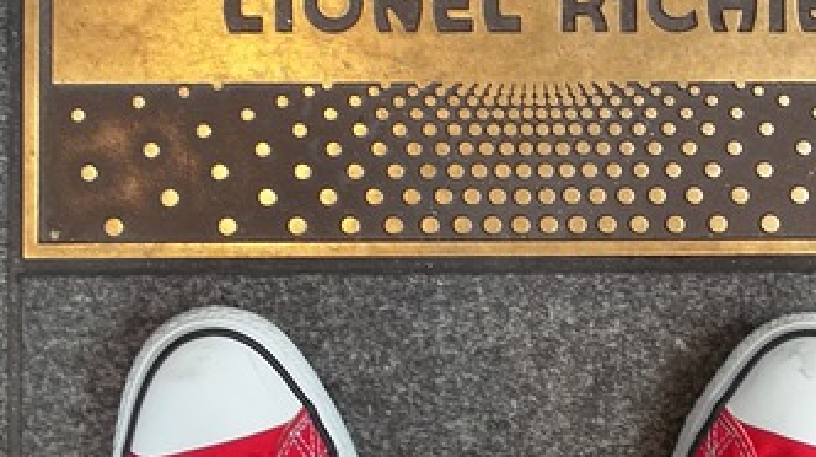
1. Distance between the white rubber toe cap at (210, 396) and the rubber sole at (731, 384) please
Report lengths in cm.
Somewhere around 24.6 centimeters.
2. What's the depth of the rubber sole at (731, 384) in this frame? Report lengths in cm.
The depth is 80.7 centimeters.
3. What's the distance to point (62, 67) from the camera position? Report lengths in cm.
The camera is 80.3 centimeters from point (62, 67).
